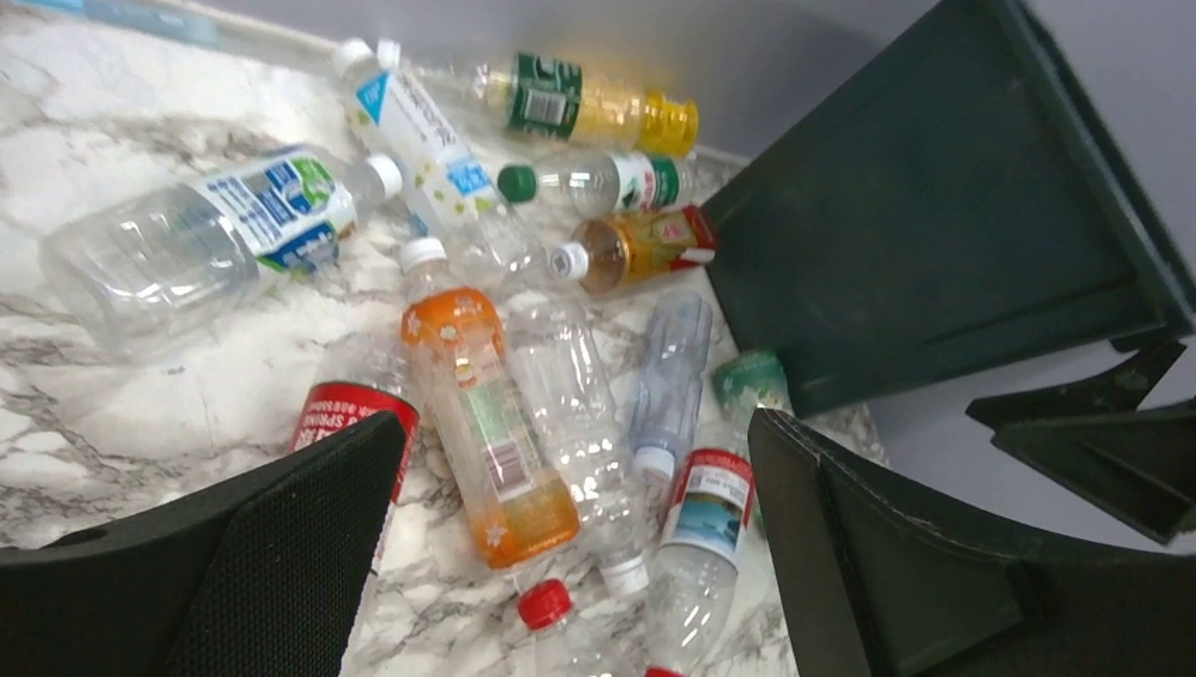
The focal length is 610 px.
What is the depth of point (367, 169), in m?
0.401
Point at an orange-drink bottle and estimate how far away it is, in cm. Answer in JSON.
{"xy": [516, 499], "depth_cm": 36.4}
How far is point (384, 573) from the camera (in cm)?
35.9
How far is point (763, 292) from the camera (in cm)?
63.1
